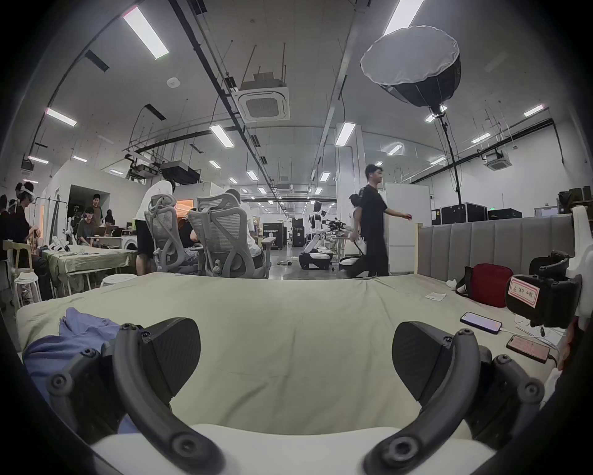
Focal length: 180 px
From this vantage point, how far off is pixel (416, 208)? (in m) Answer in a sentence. From the lens, pixel (416, 208) is about 2.823 m away.
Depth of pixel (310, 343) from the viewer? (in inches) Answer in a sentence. The camera is separated from pixel (310, 343) by 15.6 in.
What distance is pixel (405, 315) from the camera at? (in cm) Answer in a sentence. In camera coordinates, pixel (405, 315) has a depth of 49.6 cm.
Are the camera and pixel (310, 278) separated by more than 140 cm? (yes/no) yes
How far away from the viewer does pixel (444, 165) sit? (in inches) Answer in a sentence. The camera sees pixel (444, 165) at a depth of 199.3 in.
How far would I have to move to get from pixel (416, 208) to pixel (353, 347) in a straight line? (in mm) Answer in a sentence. The Euclidean distance from pixel (416, 208) to pixel (353, 347) measures 3353 mm.
